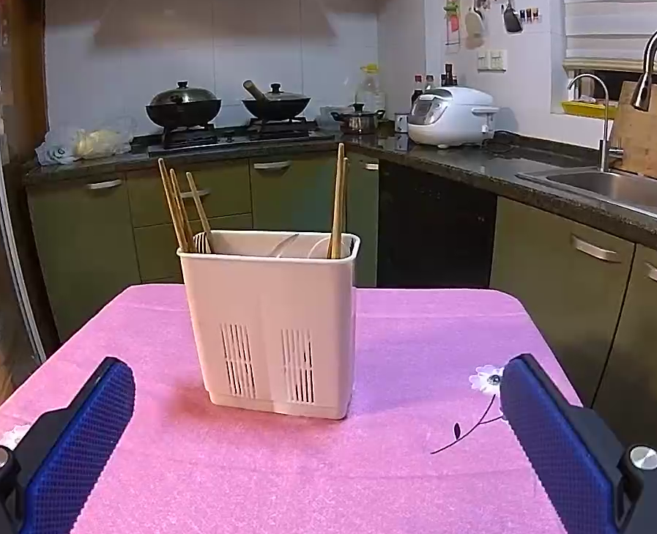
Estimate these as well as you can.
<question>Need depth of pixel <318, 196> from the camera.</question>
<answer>1807 millimetres from the camera.</answer>
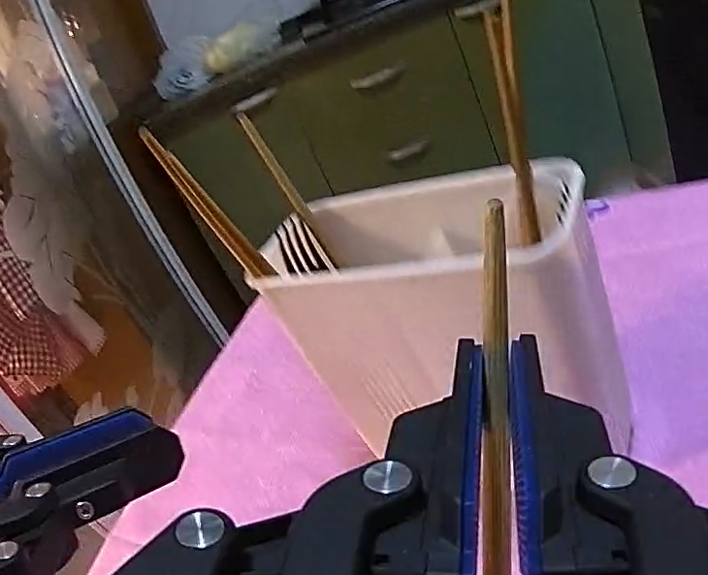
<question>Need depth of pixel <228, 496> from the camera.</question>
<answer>391 millimetres from the camera.</answer>
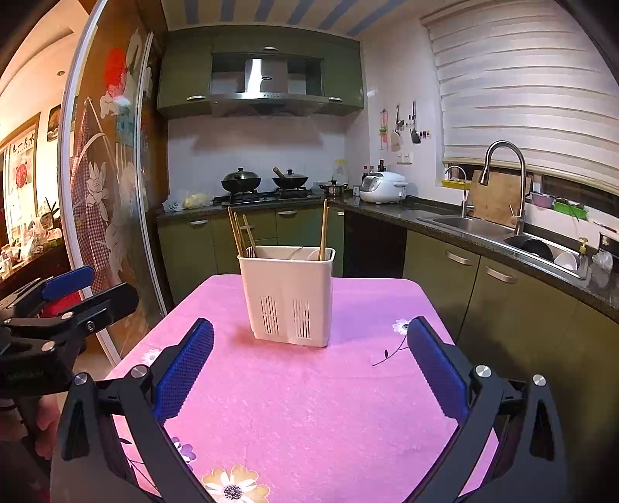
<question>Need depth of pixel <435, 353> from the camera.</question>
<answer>82 millimetres from the camera.</answer>
